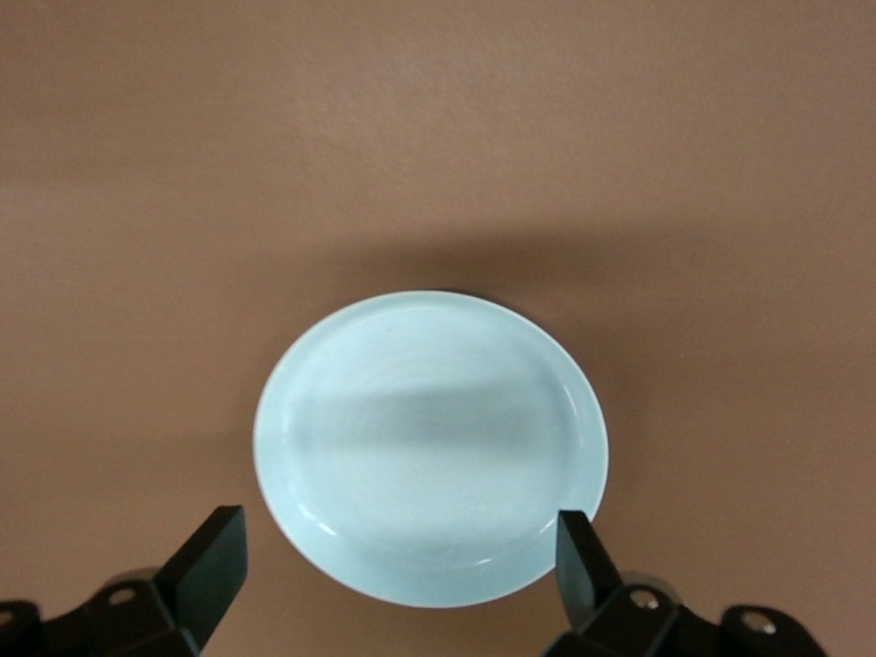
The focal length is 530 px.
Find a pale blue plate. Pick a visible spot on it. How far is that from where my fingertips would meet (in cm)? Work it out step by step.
Where the fingertips would meet: pixel (406, 523), depth ≈ 16.4 cm
Pale blue plate: pixel (431, 444), depth ≈ 29.0 cm
Forward = object depth - fingertip depth = 29.0 - 16.4 = 12.6 cm
Right of the fingertips ≈ 0.5 cm
Down from the fingertips ≈ 0.2 cm
Straight-line distance = √(forward² + right² + down²) = √(12.6² + 0.5² + 0.2²) = 12.6 cm
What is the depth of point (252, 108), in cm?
25.1
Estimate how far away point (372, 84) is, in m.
0.24
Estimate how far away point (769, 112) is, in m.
0.24
